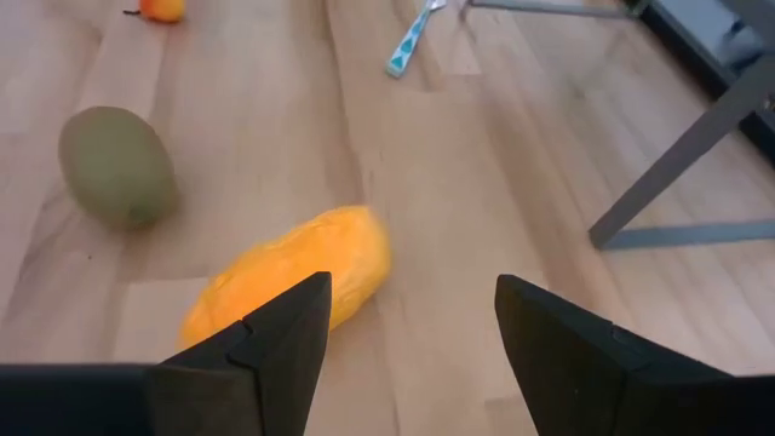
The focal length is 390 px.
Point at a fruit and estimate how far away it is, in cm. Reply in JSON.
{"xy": [114, 159], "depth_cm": 19.5}
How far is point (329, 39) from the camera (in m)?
0.356
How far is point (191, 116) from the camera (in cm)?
27.8
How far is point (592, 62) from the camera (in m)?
0.408
